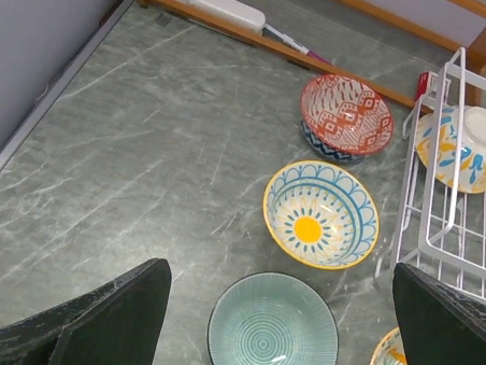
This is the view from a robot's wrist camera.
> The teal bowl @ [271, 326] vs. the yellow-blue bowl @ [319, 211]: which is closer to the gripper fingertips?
teal bowl
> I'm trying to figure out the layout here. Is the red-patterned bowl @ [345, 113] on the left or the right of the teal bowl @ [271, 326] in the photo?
right
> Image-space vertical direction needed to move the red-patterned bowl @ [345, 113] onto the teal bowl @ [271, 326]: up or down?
down
